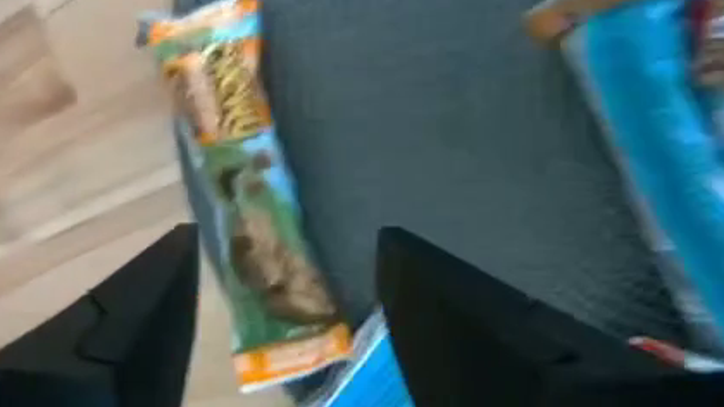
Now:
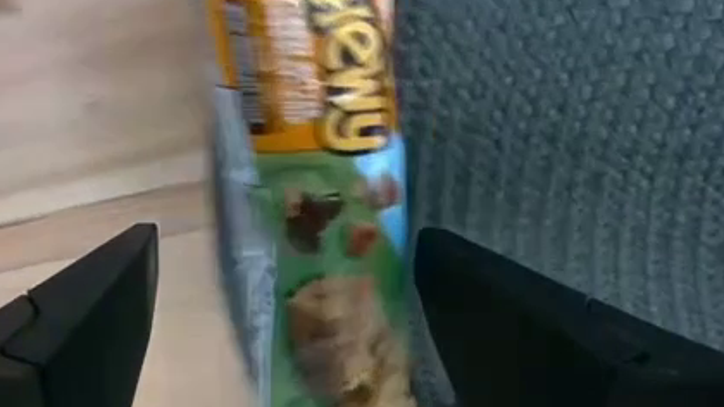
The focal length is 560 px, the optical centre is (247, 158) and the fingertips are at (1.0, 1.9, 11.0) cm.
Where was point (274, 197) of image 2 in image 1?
[211, 169]
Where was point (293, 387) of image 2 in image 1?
[242, 287]
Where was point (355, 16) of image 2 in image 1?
[235, 69]
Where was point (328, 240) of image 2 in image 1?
[237, 190]
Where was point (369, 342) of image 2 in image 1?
[275, 251]
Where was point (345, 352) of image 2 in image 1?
[261, 258]
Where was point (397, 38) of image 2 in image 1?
[259, 75]
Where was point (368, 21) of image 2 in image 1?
[242, 70]
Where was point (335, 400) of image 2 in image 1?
[264, 293]
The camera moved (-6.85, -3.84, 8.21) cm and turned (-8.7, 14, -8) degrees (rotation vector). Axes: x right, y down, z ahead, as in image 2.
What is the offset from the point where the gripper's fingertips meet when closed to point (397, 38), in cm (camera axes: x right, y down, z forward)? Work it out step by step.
Same point in image 1: (259, 75)
Lens distortion: small
Without the rotation = (259, 75) rotated by (8.7, -14, 8) degrees = (137, -25)
Disparity in x = 137 - 397 = -260 px
Pixels from centre = 137 - 247 = -110 px
Depth = (focal length * move right - pixels from centre * move ahead) / disparity = (560 * (-6.85) - (-110) * 8.21) / (-260) = (-3836 - (-903.1)) / (-260) = -2932.9 / (-260) = 11.3 cm
Right of the camera = (x - centre x) * depth / focal length = (397 - 247) * 11.3 / 560 = 3.0 cm
Down from the camera = (y - centre y) * depth / focal length = (38 - 158) * 11.3 / 560 = -2.4 cm
Offset = (right, down, depth) - fingertips = (3.0, -2.4, 11.3) - (1.0, 1.9, 11.0) = (2.0, -4.3, 0.3) cm
Between the fingers? no
